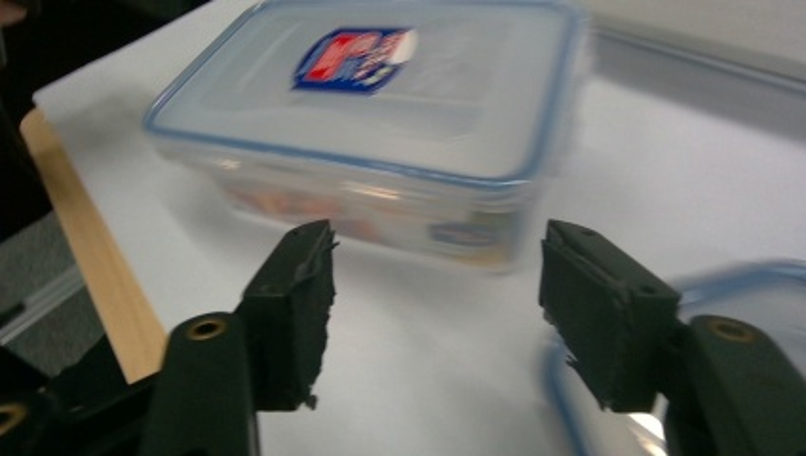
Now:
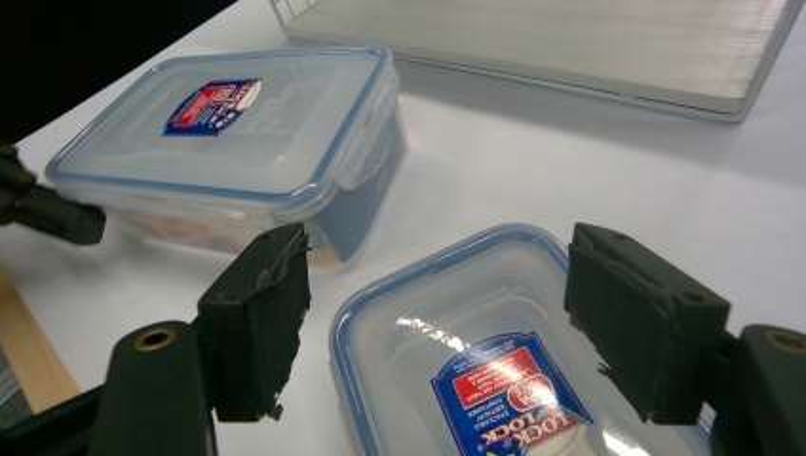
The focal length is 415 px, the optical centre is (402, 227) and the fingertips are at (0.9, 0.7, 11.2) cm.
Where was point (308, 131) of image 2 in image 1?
[498, 103]
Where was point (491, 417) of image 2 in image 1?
out of view
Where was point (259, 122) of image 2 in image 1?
[425, 84]
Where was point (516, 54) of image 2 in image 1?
[712, 30]
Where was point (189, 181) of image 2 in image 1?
[337, 150]
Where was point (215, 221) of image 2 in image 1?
[366, 202]
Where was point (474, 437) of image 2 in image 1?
out of view
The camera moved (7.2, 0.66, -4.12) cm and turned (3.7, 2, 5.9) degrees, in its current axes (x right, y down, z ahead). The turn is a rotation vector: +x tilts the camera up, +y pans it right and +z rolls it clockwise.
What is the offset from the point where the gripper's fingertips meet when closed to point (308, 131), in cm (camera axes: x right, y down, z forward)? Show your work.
In image 1: (498, 103)
Lens distortion: small
Without the rotation = (498, 103) rotated by (-3.7, -2, -5.9) degrees = (470, 124)
Disparity in x = 470 - 308 = 162 px
Pixels from centre = 470 - 402 = 68 px
Depth = (focal length * move right - pixels from centre * move ahead) / disparity = (415 * 7.2 - 68 * (-4.12)) / 162 = (2988 - (-280.16)) / 162 = 3268.16 / 162 = 20.2 cm
Right of the camera = (x - centre x) * depth / focal length = (308 - 402) * 20.2 / 415 = -4.6 cm
Down from the camera = (y - centre y) * depth / focal length = (131 - 227) * 20.2 / 415 = -4.7 cm
From the fingertips = (right, down, depth) - fingertips = (-4.6, -4.7, 20.2) - (0.9, 0.7, 11.2) = (-5.5, -5.4, 9.0) cm
Would the fingertips close on that exact spot? no
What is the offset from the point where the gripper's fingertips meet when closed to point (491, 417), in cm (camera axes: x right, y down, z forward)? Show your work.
In image 1: out of view, so can't triangulate
Estimated depth ≈ 11.9 cm
Right of the camera = (x - centre x) * depth / focal length = (491 - 402) * 11.9 / 415 = 2.6 cm
Down from the camera = (y - centre y) * depth / focal length = (417 - 227) * 11.9 / 415 = 5.4 cm
From the fingertips = (right, down, depth) - fingertips = (2.6, 5.4, 11.9) - (0.9, 0.7, 11.2) = (1.7, 4.7, 0.7) cm
Would the fingertips close on that exact spot? no
